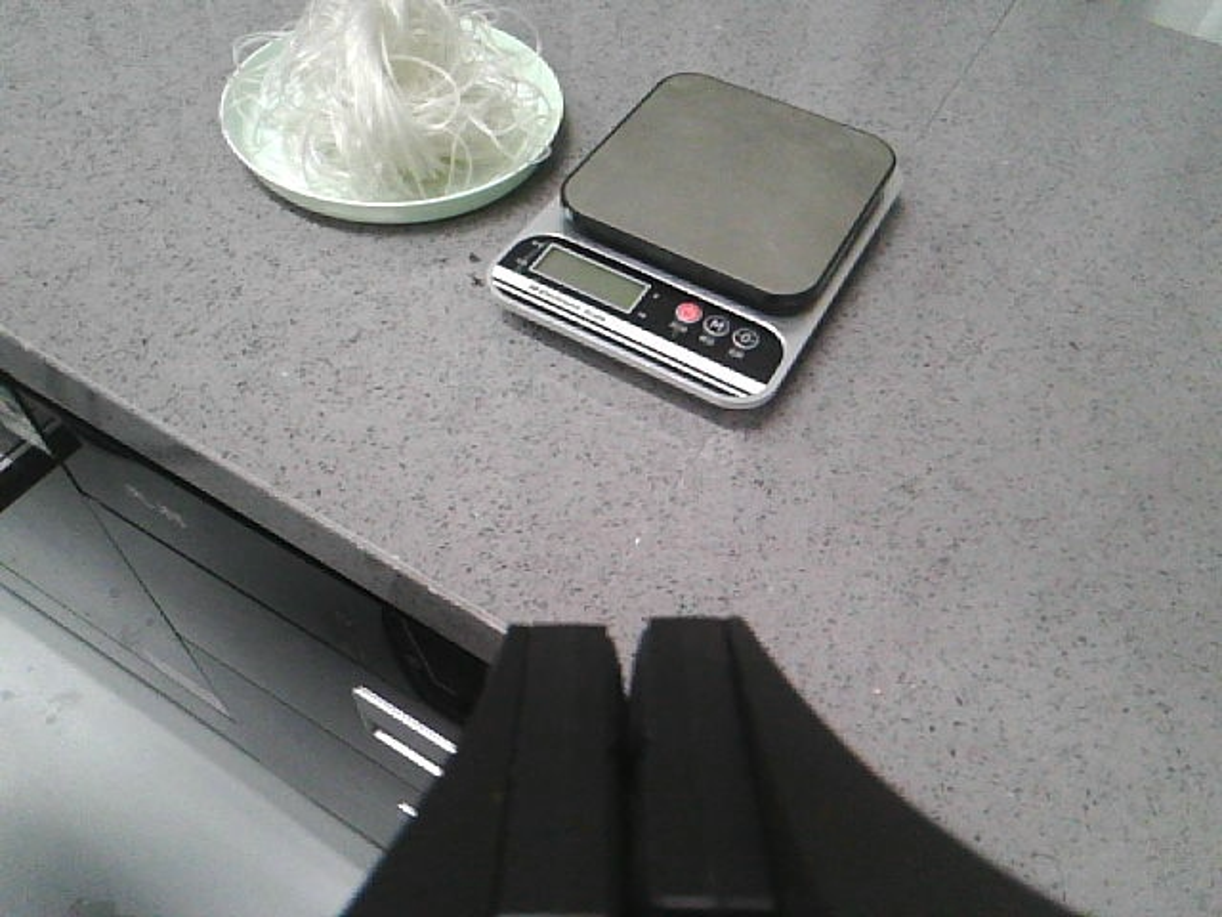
the scale located at [694, 253] - width ... 14.1 cm
the scale located at [694, 253] distance to camera ... 43.7 cm
